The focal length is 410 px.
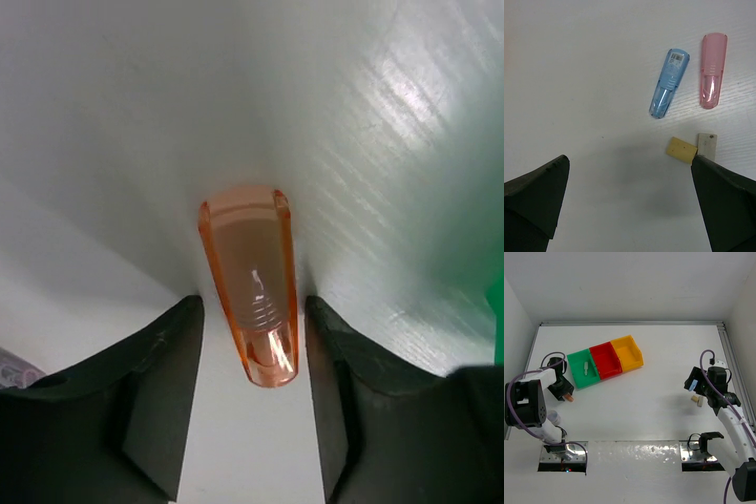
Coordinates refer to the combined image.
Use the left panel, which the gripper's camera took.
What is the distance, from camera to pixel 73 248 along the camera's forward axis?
0.137 metres

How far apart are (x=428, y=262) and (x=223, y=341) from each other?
0.081 m

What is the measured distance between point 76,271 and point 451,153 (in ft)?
0.411

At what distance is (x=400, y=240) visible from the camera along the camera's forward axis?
132 millimetres

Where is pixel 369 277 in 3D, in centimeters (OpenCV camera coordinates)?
(4.1, 0.9, 14.1)

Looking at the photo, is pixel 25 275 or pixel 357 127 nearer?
pixel 357 127

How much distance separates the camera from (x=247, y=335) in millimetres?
140

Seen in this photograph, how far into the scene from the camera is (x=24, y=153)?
4.69 inches

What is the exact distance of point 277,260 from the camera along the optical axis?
0.125 metres

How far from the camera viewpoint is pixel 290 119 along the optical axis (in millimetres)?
111

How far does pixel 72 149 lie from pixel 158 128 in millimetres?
26

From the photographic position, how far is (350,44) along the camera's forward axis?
3.93 inches

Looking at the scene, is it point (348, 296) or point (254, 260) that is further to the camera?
point (348, 296)

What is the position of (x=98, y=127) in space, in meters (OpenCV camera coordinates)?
(-0.042, -0.034, 0.114)

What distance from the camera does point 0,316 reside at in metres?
0.156

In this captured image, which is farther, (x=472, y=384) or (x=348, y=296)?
(x=348, y=296)

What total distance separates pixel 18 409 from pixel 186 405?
0.085 metres
